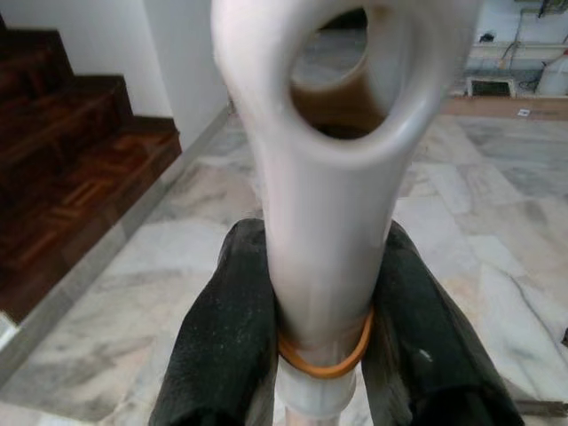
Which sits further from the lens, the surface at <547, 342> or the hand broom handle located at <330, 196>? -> The surface at <547, 342>, by depth.
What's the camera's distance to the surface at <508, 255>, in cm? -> Looks like 107.9 cm.
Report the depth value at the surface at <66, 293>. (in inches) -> It's 38.3 in away.
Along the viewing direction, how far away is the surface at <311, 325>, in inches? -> The surface at <311, 325> sits about 2.7 in away.
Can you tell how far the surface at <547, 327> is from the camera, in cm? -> About 89.4 cm from the camera.
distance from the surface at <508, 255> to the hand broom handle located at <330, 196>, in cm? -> Straight line: 121.5 cm.
